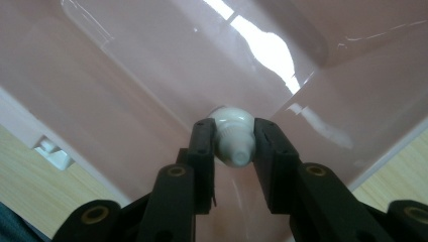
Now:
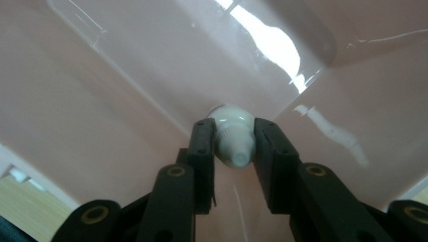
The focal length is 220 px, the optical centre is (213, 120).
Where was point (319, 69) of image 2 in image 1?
[312, 70]
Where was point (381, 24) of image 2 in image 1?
[365, 28]
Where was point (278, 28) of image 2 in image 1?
[273, 33]
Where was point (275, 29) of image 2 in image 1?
[270, 35]
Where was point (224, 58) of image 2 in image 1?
[224, 61]
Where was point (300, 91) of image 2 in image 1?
[294, 91]
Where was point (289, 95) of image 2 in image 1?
[284, 95]
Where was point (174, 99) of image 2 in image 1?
[177, 98]
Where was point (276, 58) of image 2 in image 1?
[272, 61]
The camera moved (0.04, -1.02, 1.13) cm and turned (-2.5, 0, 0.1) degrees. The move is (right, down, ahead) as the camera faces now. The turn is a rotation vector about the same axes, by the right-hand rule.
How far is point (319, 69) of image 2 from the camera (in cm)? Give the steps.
Match in image 1: (312, 70)
Lens distortion: small
Without the rotation = (312, 70) rotated by (2.5, 0, -0.1) degrees = (313, 60)
Disparity in y = 60 - 69 = -9 px, too small to triangulate
Depth by eye ~ 17.9 cm
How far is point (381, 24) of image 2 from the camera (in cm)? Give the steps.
Match in image 1: (365, 28)
Lens distortion: small
Without the rotation = (365, 28) rotated by (2.5, 0, -0.1) degrees = (368, 16)
Disparity in x = 368 - 381 = -13 px
Pixels from centre = 368 - 213 = 155 px
Depth = (focal length * move right - pixels from centre * move ahead) / disparity = (220 * 0.04 - 155 * 1.13) / (-13) = (8.8 - 175.15) / (-13) = -166.35 / (-13) = 12.8 cm
